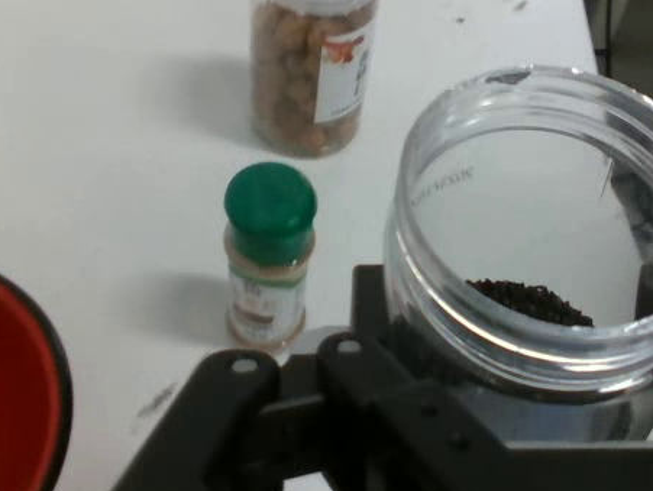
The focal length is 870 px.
How much distance separates the camera from the spot at 532,193 (centimetres)? Number only. 18.5
From this vantage point, how far off is the spot at 508,341 (centimetres)? Number only. 14.6
Tell me how far into the scene the spot at 616,358 sits, measured from the camera. (Unit: centimetres) Number only. 14.7
Which one is more in the foreground, the spot at 490,352 or the spot at 623,148? spot at 490,352
Who's closer to the camera, the spot at 403,297 or the spot at 320,7? spot at 403,297
How far off is the spot at 403,297 from the spot at 490,352 (centimetres)? Number only. 2.0
